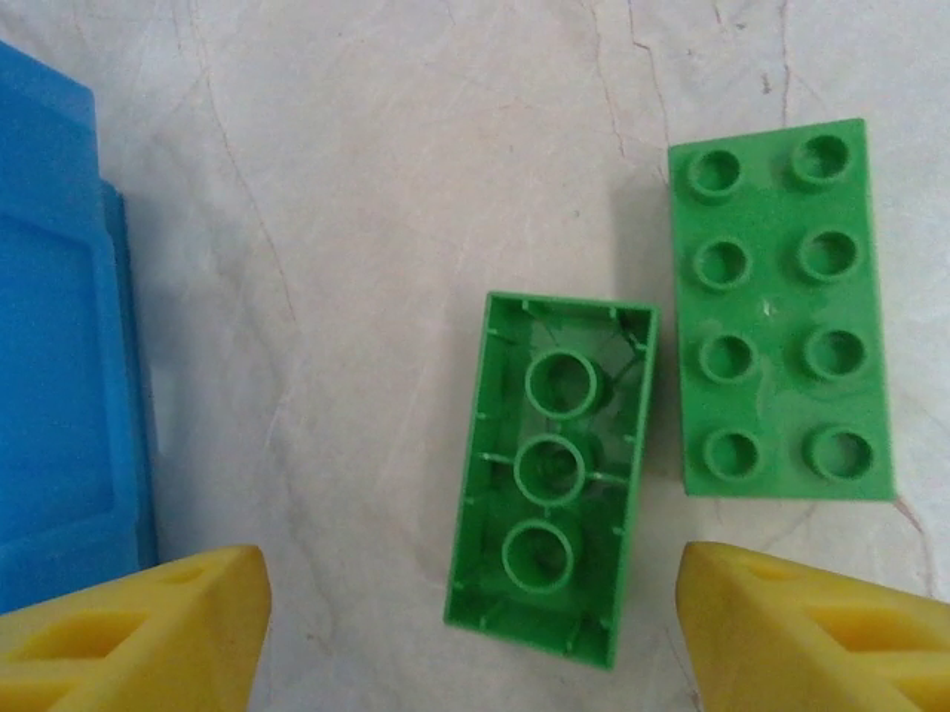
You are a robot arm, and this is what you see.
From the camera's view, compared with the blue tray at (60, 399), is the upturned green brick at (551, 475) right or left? right
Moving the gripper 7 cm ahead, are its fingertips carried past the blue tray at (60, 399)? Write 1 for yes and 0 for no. 1
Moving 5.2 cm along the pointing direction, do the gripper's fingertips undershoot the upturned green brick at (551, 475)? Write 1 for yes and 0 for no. 0
